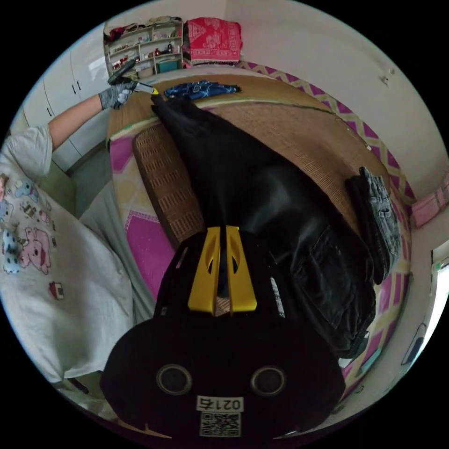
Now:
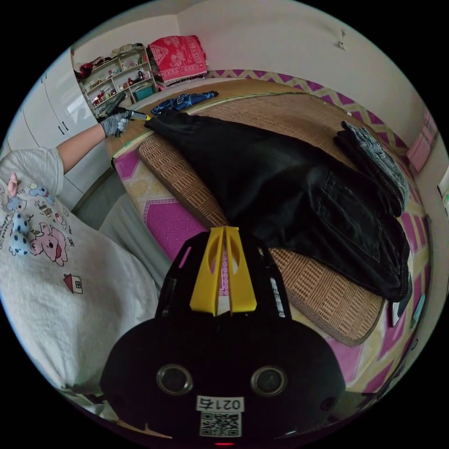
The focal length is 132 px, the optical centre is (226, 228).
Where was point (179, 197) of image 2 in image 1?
[162, 219]
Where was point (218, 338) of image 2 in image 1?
on the gripper
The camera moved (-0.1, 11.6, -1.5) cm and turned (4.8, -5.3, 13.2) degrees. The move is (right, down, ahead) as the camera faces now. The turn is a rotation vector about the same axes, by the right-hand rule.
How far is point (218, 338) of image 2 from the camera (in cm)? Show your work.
Match in image 1: it moves with the camera, so can't triangulate
Depth ≈ 4.2 cm
